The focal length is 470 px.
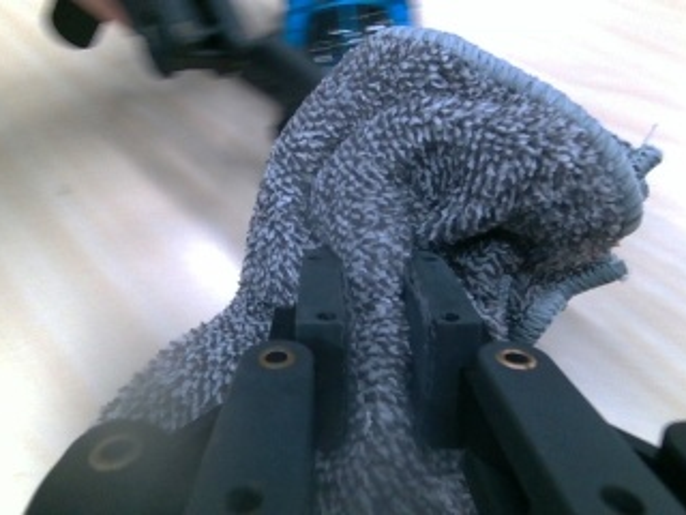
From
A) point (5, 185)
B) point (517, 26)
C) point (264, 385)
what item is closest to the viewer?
point (264, 385)

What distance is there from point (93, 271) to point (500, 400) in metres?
0.189

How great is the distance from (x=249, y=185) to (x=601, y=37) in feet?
0.640

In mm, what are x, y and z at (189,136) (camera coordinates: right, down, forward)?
(-77, -61, 230)

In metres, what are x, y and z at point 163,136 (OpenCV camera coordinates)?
(-0.091, -0.061, 0.232)

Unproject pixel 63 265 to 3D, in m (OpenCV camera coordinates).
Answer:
(-0.124, 0.003, 0.202)

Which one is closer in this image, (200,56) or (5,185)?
(200,56)

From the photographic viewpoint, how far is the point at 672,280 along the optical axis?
181 millimetres

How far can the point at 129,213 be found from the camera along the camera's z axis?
21.2cm

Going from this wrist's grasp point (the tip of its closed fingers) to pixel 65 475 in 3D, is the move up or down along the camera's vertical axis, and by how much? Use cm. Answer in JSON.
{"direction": "down", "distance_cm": 1.7}

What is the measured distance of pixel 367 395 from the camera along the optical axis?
0.275ft

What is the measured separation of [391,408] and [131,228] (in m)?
0.168

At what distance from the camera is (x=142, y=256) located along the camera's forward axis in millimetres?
201

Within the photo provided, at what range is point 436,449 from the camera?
0.081 metres

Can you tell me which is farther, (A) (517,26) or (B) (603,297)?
(A) (517,26)

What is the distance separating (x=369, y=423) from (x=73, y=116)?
242 mm

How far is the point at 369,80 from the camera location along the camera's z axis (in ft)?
0.355

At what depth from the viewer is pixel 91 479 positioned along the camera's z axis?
5.2cm

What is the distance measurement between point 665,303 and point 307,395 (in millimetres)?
170

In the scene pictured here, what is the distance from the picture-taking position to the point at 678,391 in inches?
6.44

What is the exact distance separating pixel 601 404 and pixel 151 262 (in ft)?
0.602

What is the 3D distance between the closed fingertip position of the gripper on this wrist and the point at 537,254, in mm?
42

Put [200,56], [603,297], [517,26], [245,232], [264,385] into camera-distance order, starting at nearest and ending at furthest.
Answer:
[264,385] < [200,56] < [603,297] < [245,232] < [517,26]

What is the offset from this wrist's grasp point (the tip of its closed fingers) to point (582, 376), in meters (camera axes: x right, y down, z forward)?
(0.080, 0.034, 0.055)

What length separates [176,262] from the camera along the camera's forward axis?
0.652 feet

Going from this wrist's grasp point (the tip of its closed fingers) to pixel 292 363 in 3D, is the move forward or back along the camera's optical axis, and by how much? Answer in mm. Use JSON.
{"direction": "back", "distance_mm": 43}

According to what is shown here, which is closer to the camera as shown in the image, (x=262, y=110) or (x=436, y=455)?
(x=436, y=455)
